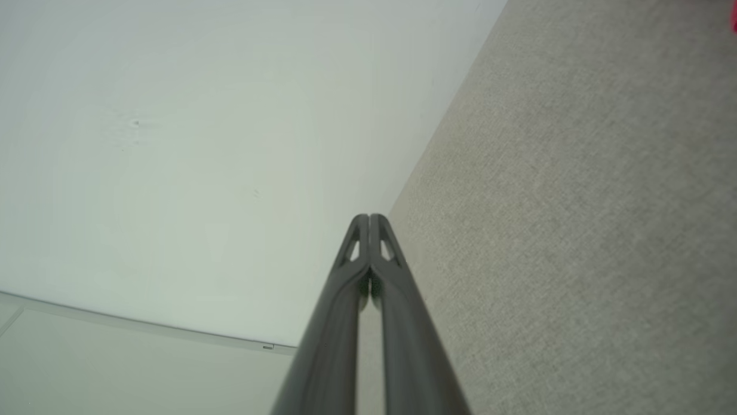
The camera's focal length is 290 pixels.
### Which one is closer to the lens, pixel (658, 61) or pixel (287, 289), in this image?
Between pixel (658, 61) and pixel (287, 289), the one more in the foreground is pixel (658, 61).

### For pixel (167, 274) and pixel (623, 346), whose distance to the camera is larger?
For pixel (167, 274) versus pixel (623, 346), the deeper object is pixel (167, 274).

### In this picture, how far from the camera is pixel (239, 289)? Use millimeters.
The depth of pixel (239, 289) is 899 millimetres.

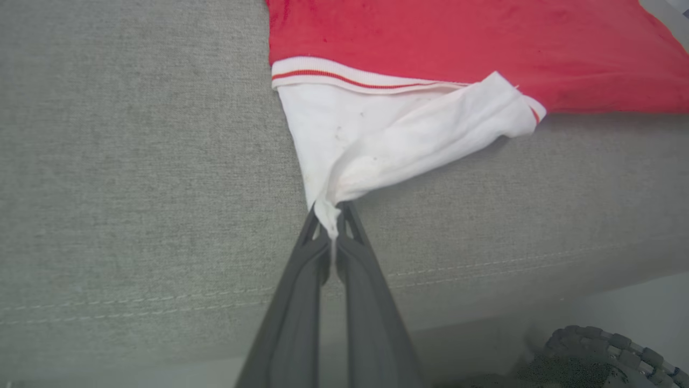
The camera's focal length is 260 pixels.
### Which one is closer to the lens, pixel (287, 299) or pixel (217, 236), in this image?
Between pixel (287, 299) and pixel (217, 236), the one more in the foreground is pixel (287, 299).

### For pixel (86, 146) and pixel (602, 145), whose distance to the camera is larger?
For pixel (86, 146) versus pixel (602, 145), the deeper object is pixel (602, 145).

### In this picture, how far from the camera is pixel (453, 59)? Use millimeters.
The depth of pixel (453, 59) is 185 millimetres.

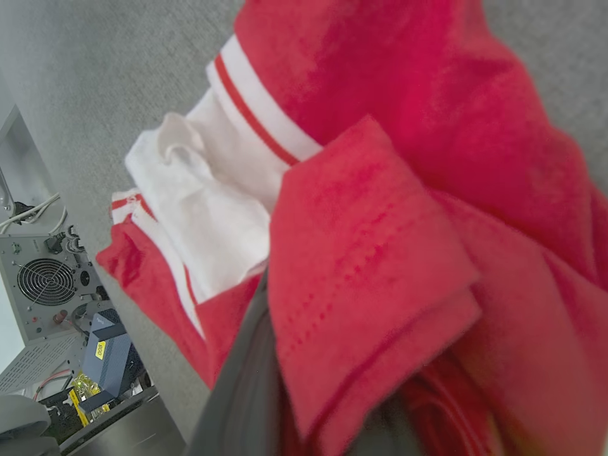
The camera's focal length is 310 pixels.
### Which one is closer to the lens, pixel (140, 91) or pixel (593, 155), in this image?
Between pixel (140, 91) and pixel (593, 155), the one more in the foreground is pixel (593, 155).

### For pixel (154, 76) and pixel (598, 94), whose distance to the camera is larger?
For pixel (154, 76) versus pixel (598, 94), the deeper object is pixel (154, 76).

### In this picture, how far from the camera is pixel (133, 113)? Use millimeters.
The depth of pixel (133, 113) is 143 millimetres.

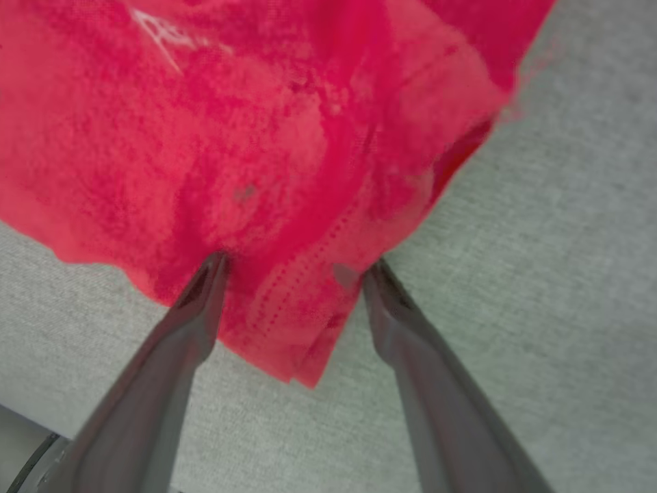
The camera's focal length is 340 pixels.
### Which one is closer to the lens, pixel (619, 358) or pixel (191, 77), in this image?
Between pixel (619, 358) and pixel (191, 77), the one more in the foreground is pixel (191, 77).

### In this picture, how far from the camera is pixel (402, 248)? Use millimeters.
The depth of pixel (402, 248) is 97 millimetres.

